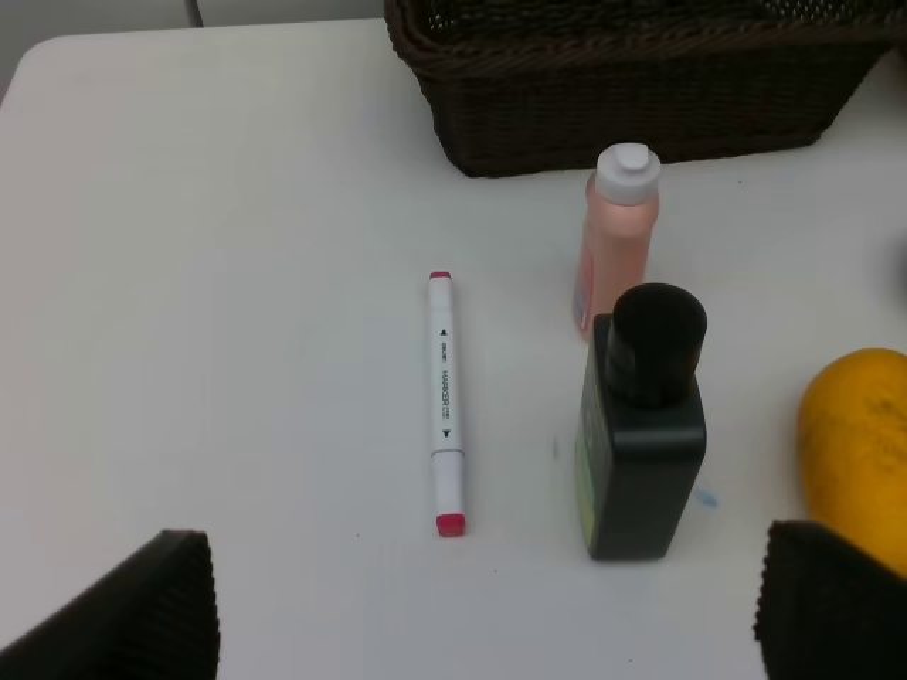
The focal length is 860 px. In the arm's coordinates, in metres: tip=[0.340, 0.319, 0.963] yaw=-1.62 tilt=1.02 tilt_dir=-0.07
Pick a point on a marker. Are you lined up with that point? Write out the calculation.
Marker: at (447, 404)
Where the gripper would land, going straight down: below the picture
Gap right in the picture ≈ -0.003 m
Gap up in the picture ≈ 0.169 m
Picture right, in the arm's axes = (cos(yaw), sin(yaw)) = (cos(-1.62), sin(-1.62)) = (-0.049, -0.999)
Picture up, in the arm's axes = (-sin(yaw), cos(yaw)) = (0.999, -0.049)
Move = gap right × picture right + gap up × picture up = -0.003 × (-0.049, -0.999) + 0.169 × (0.999, -0.049) = (0.169, -0.005) m
Target = tip + move = (0.340, 0.319) + (0.169, -0.005) = (0.509, 0.314) m
Distance to move = √(0.169² + (-0.005)²) = 0.169 m
Lined up (within 0.02 m)? 0.169 ≥ 0.02, so no
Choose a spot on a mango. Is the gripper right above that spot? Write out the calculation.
Mango: at (858, 441)
Where the gripper would land, going straight down: below the picture
Gap right in the picture ≈ 0.164 m
Gap up in the picture ≈ 0.123 m
Picture right, in the arm's axes = (cos(yaw), sin(yaw)) = (cos(-1.62), sin(-1.62)) = (-0.049, -0.999)
Picture up, in the arm's axes = (-sin(yaw), cos(yaw)) = (0.999, -0.049)
Move = gap right × picture right + gap up × picture up = 0.164 × (-0.049, -0.999) + 0.123 × (0.999, -0.049) = (0.115, -0.170) m
Target = tip + move = (0.340, 0.319) + (0.115, -0.170) = (0.455, 0.149) m
Distance to move = √(0.115² + (-0.170)²) = 0.205 m
Lined up (within 0.02 m)? 0.205 ≥ 0.02, so no
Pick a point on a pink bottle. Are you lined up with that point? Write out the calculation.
Pink bottle: at (620, 234)
Where the gripper would land, going straight down: below the picture
Gap right in the picture ≈ 0.074 m
Gap up in the picture ≈ 0.216 m
Picture right, in the arm's axes = (cos(yaw), sin(yaw)) = (cos(-1.62), sin(-1.62)) = (-0.049, -0.999)
Picture up, in the arm's axes = (-sin(yaw), cos(yaw)) = (0.999, -0.049)
Move = gap right × picture right + gap up × picture up = 0.074 × (-0.049, -0.999) + 0.216 × (0.999, -0.049) = (0.212, -0.085) m
Target = tip + move = (0.340, 0.319) + (0.212, -0.085) = (0.552, 0.234) m
Distance to move = √(0.212² + (-0.085)²) = 0.228 m
Lined up (within 0.02 m)? 0.228 ≥ 0.02, so no
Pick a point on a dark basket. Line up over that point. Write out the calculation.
Dark basket: at (638, 72)
Where the gripper would land, going straight down: below the picture
Gap right in the picture ≈ 0.099 m
Gap up in the picture ≈ 0.337 m
Picture right, in the arm's axes = (cos(yaw), sin(yaw)) = (cos(-1.62), sin(-1.62)) = (-0.049, -0.999)
Picture up, in the arm's axes = (-sin(yaw), cos(yaw)) = (0.999, -0.049)
Move = gap right × picture right + gap up × picture up = 0.099 × (-0.049, -0.999) + 0.337 × (0.999, -0.049) = (0.332, -0.115) m
Target = tip + move = (0.340, 0.319) + (0.332, -0.115) = (0.672, 0.204) m
Distance to move = √(0.332² + (-0.115)²) = 0.351 m
Lined up already (within 0.02 m)? 0.351 ≥ 0.02, so no
